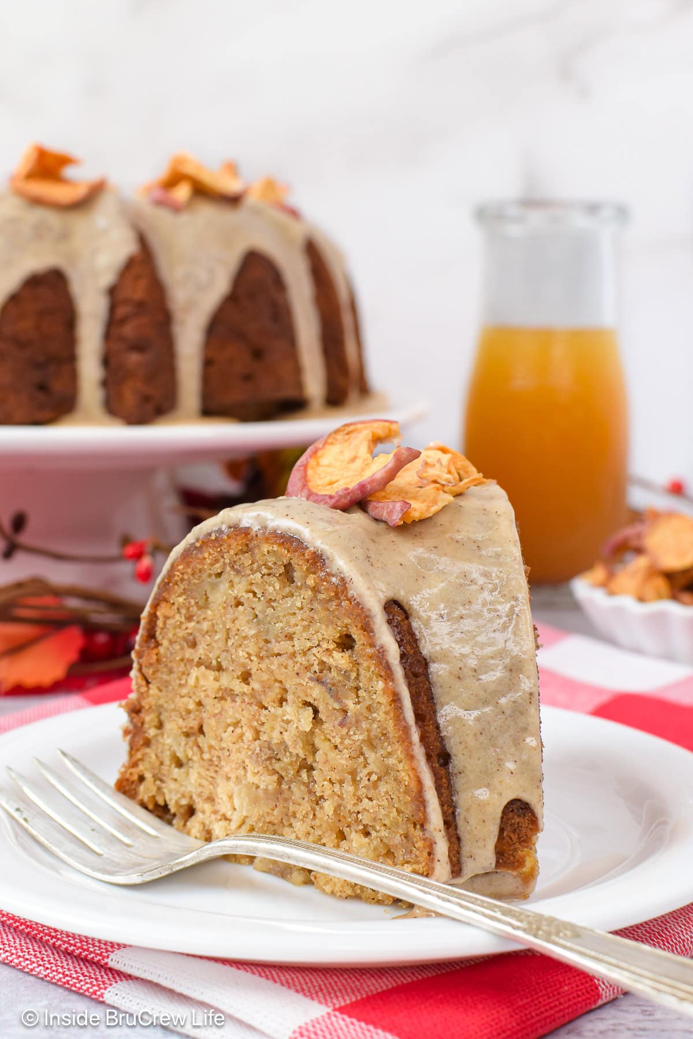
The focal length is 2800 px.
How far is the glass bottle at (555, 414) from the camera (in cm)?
110.3
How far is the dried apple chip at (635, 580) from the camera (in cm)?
101.9
